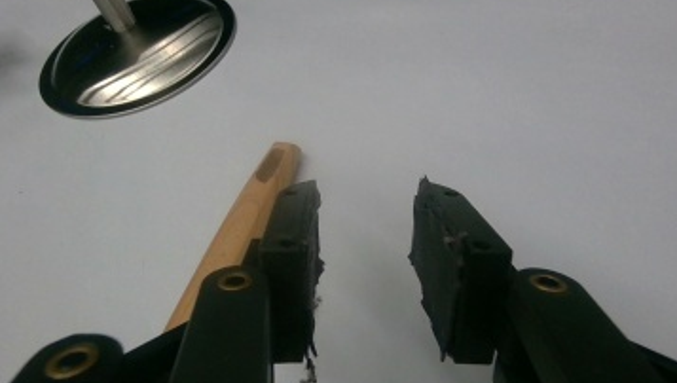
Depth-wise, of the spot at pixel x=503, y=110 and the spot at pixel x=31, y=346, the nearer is the spot at pixel x=31, y=346.
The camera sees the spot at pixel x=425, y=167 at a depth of 20.0 centimetres.
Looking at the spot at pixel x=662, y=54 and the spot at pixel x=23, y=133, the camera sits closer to the spot at pixel x=662, y=54.
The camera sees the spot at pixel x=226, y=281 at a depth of 7.3 centimetres.
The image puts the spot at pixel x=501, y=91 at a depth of 22.2 centimetres.
